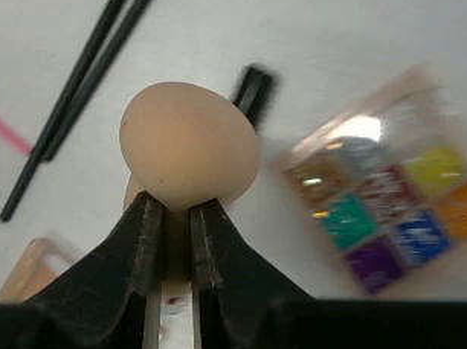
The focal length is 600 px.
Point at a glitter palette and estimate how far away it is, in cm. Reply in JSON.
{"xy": [397, 185], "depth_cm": 23.1}
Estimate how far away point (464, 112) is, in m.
0.228
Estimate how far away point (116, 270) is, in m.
0.094
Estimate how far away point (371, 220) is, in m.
0.233
